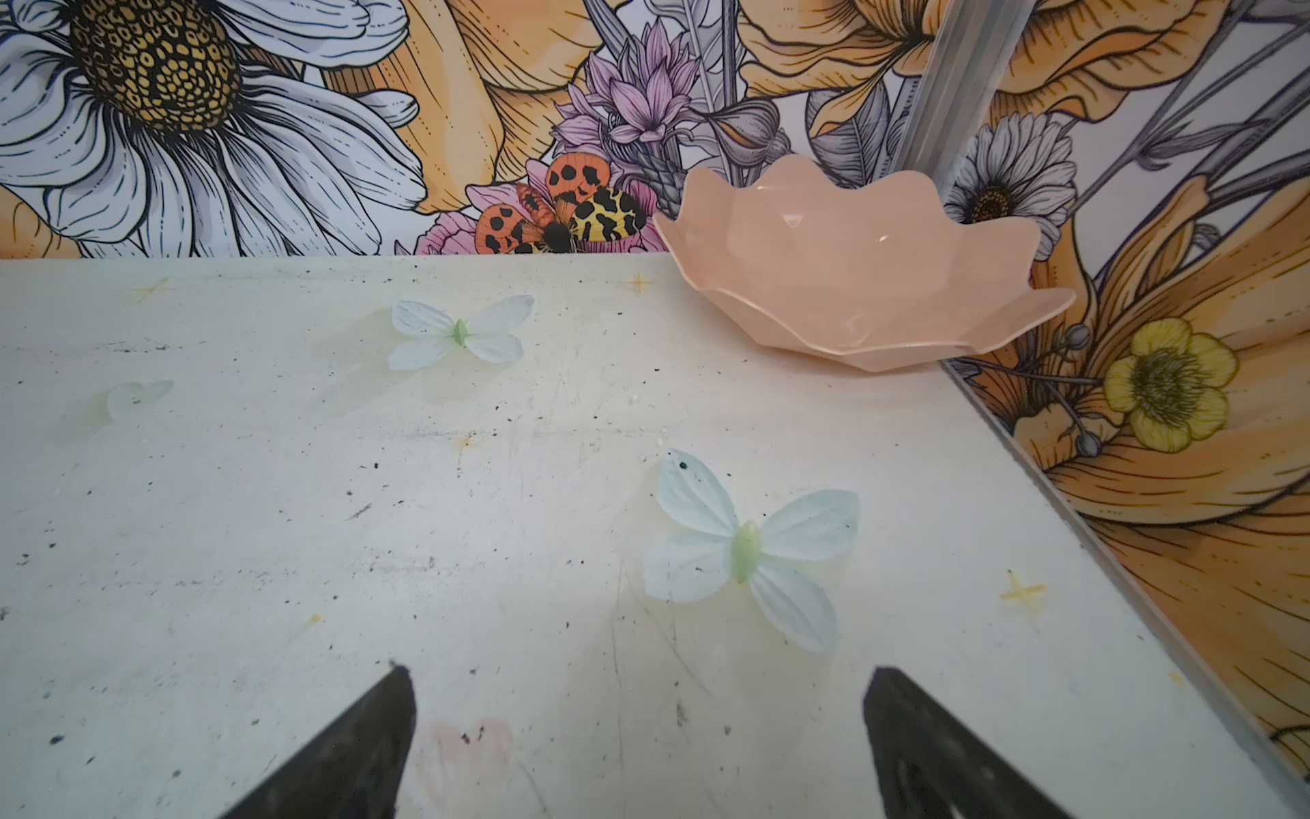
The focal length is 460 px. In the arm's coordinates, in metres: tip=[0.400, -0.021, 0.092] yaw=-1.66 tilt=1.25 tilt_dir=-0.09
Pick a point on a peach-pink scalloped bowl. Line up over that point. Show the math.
Peach-pink scalloped bowl: at (851, 312)
Going straight down, the gripper lands at: (633, 784)
Offset right in the picture ≈ 0.164 m
Offset up in the picture ≈ 0.275 m
Picture right, in the arm's axes = (cos(yaw), sin(yaw)) = (cos(-1.66), sin(-1.66)) = (-0.089, -0.996)
Picture up, in the arm's axes = (-sin(yaw), cos(yaw)) = (0.996, -0.089)
Move = offset right × picture right + offset up × picture up = 0.164 × (-0.089, -0.996) + 0.275 × (0.996, -0.089) = (0.259, -0.188) m
Target = tip + move = (0.400, -0.021) + (0.259, -0.188) = (0.659, -0.209) m
Length of the move = √(0.259² + (-0.188)²) = 0.320 m
Already lined up (within 0.02 m)? 0.320 ≥ 0.02, so no
